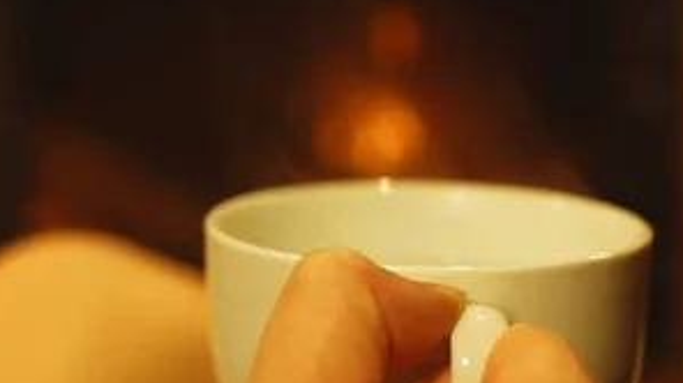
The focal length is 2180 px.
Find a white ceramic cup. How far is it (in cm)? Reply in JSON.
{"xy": [441, 248], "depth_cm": 50.7}
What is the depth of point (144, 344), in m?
0.553
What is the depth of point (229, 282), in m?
0.441
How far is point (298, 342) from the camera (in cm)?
38.9
